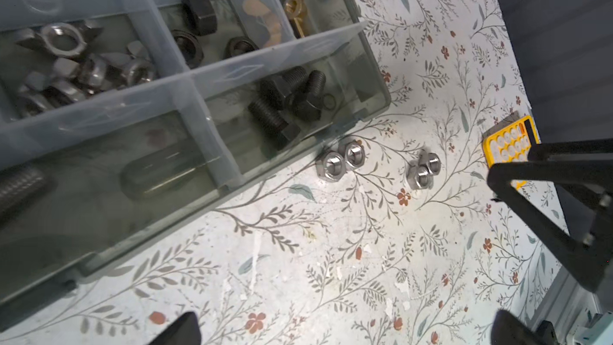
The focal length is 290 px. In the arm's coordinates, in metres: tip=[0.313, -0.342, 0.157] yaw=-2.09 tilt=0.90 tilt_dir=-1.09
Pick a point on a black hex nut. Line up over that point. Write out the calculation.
Black hex nut: at (198, 8)
Where the gripper would land: (228, 281)
Error right in the image ≈ -0.043 m
Error up in the image ≈ 0.166 m
Image right, in the arm's axes = (cos(yaw), sin(yaw)) = (cos(-2.09), sin(-2.09)) = (-0.496, -0.868)
Image up, in the arm's axes = (-sin(yaw), cos(yaw)) = (0.868, -0.496)
Move = error right × image right + error up × image up = -0.043 × (-0.496, -0.868) + 0.166 × (0.868, -0.496) = (0.165, -0.045) m
New position = tip + move = (0.313, -0.342) + (0.165, -0.045) = (0.478, -0.387) m
Length of the move = √(0.165² + (-0.045)²) = 0.171 m
Lined up to begin with (within 0.02 m)? 0.171 ≥ 0.02, so no
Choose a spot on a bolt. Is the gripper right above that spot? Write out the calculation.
Bolt: at (279, 129)
Where the gripper would land: (228, 281)
Error right in the image ≈ 0.022 m
Error up in the image ≈ 0.101 m
Image right, in the arm's axes = (cos(yaw), sin(yaw)) = (cos(-2.09), sin(-2.09)) = (-0.496, -0.868)
Image up, in the arm's axes = (-sin(yaw), cos(yaw)) = (0.868, -0.496)
Move = error right × image right + error up × image up = 0.022 × (-0.496, -0.868) + 0.101 × (0.868, -0.496) = (0.077, -0.069) m
New position = tip + move = (0.313, -0.342) + (0.077, -0.069) = (0.390, -0.411) m
Length of the move = √(0.077² + (-0.069)²) = 0.103 m
Lined up (within 0.02 m)? 0.103 ≥ 0.02, so no
